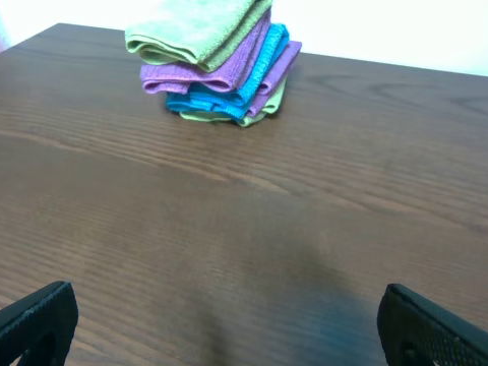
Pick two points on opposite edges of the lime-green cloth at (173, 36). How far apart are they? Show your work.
Physical size ~ 12.2 cm
Opposite edges: (125, 36), (245, 36)
Apparent size = 245 - 125 = 120 px
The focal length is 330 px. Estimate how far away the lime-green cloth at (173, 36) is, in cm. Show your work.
Depth = focal length * physical size / apparent size = 330 * 12.2 / 120 = 33.5 cm
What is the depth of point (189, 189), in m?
0.324
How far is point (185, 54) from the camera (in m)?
0.309
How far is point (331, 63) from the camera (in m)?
0.541
